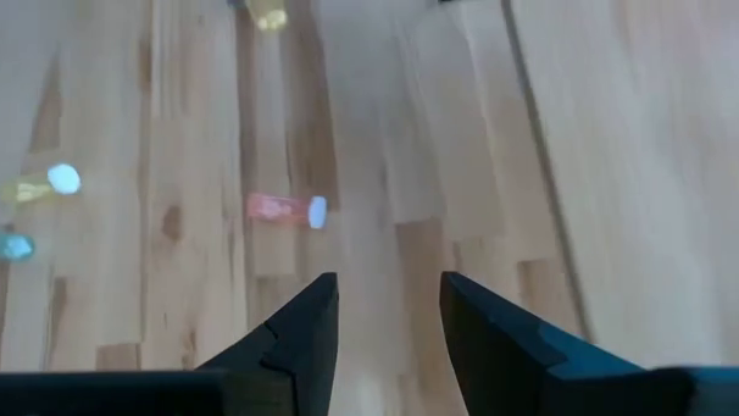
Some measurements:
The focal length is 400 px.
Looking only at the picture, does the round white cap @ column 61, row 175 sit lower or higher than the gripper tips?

In the picture, the round white cap @ column 61, row 175 appears higher than the gripper tips.

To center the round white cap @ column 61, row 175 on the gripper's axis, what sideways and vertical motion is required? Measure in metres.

To line the gripper up with the round white cap @ column 61, row 175 in its own frame, it should move 0.279m to the left and 0.031m down.

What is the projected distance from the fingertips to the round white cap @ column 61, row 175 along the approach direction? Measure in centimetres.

Around 24.9cm forward.

